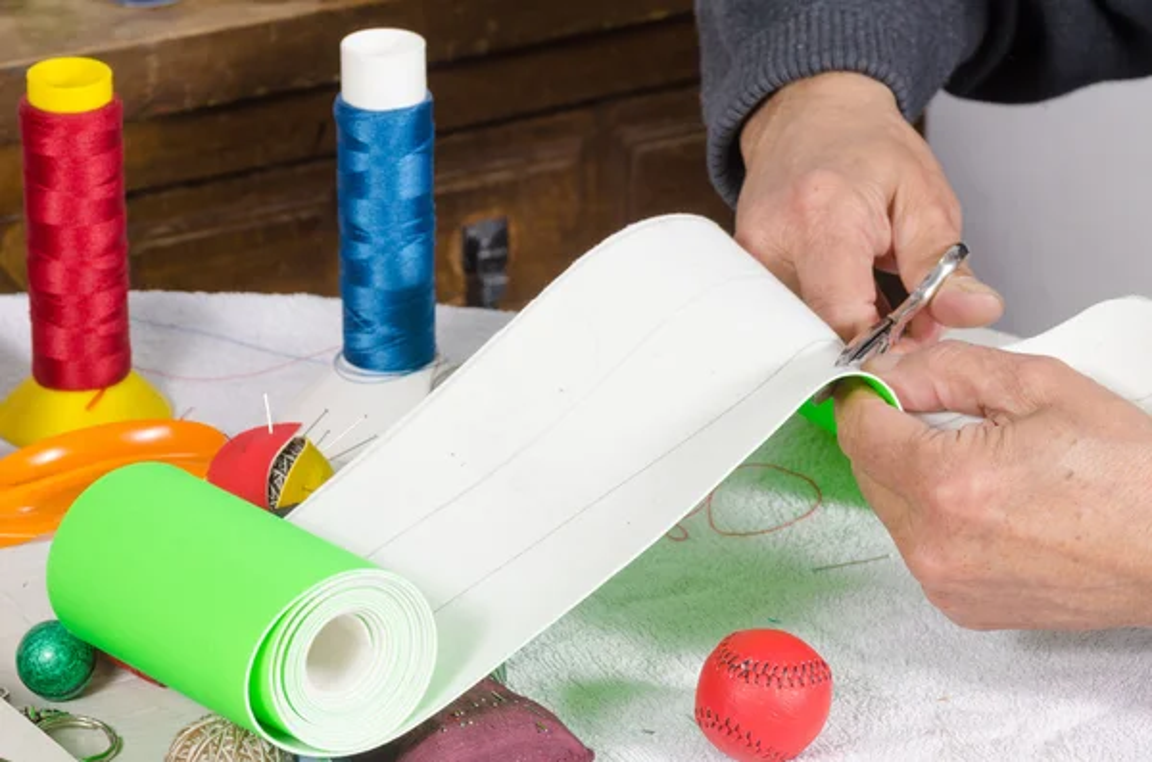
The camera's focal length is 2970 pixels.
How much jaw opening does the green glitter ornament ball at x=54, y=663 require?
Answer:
0.03 metres.
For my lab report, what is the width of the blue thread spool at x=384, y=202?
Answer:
0.05 metres.
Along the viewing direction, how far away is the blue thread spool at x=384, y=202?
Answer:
1.47 metres.
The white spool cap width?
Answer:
0.04 metres.
